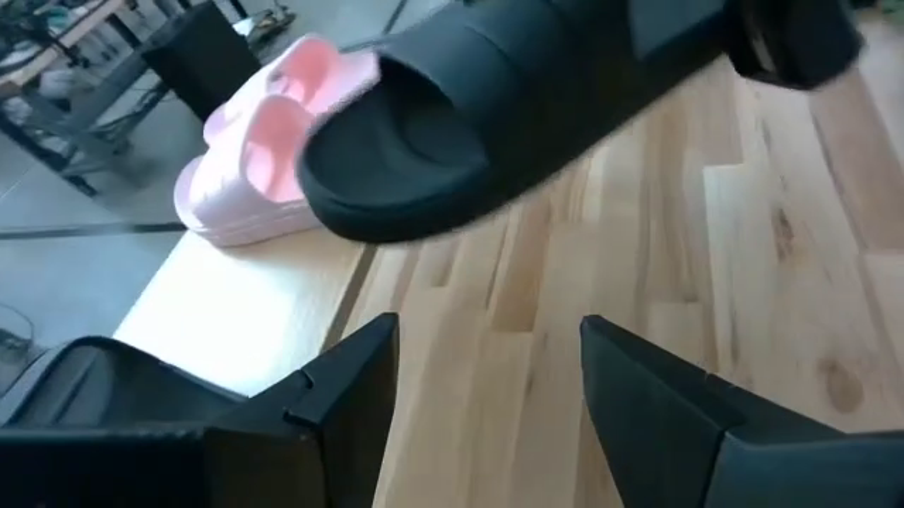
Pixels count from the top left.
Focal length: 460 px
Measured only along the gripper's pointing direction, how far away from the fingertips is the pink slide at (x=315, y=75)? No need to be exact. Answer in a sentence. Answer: Depth-wise, along the approach, the pink slide at (x=315, y=75) lies in front of the fingers by 31 centimetres.
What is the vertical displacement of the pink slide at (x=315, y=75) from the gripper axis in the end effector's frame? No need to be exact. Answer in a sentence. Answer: Viewed through the wrist-mounted camera, the pink slide at (x=315, y=75) is displaced vertically from the gripper's boresight by 7 centimetres up.
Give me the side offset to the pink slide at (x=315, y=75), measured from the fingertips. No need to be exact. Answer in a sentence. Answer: The lateral move that lines the hand up with the pink slide at (x=315, y=75) is 13 centimetres left.
